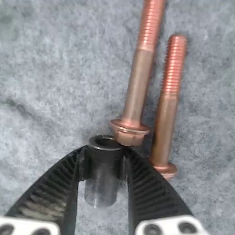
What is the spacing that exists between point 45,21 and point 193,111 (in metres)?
0.097

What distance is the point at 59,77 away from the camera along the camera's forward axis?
0.123 m

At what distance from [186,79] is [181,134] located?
0.033 m

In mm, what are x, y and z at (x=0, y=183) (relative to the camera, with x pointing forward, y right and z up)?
(134, -71, -40)

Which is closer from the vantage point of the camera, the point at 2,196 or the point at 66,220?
the point at 66,220

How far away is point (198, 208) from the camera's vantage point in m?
0.146

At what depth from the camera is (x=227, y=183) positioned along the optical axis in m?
0.142

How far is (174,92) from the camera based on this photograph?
0.119 meters

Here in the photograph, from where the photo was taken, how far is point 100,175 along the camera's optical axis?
4.67 inches

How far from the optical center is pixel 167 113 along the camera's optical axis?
0.116 m

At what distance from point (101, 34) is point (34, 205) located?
8.9 centimetres

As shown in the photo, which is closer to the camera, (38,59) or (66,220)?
(66,220)

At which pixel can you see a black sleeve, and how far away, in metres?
(103, 181), 0.119 metres

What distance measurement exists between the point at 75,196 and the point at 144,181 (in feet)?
0.104

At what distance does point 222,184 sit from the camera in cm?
14.0

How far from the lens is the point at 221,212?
14.8 centimetres

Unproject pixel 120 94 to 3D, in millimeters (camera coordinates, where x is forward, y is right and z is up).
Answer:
(129, 2, 14)
